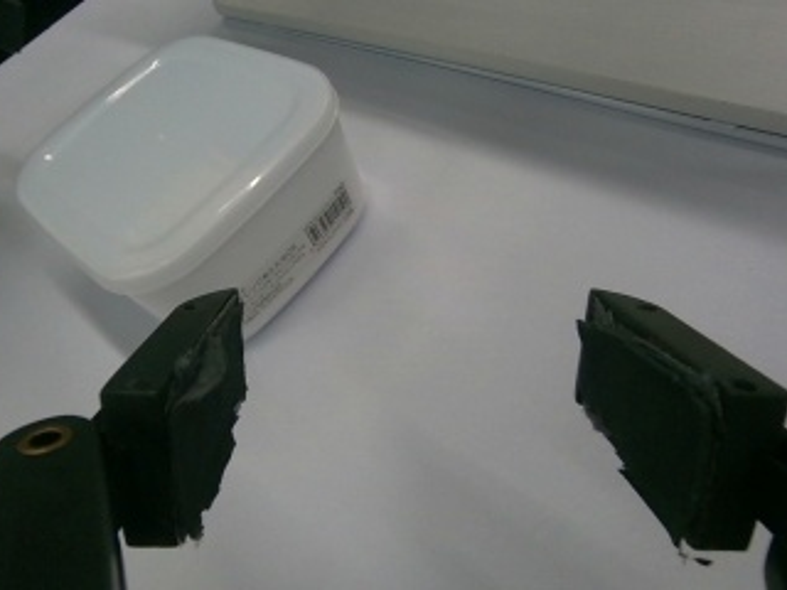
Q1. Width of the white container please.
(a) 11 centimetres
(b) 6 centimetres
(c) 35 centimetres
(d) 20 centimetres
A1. a

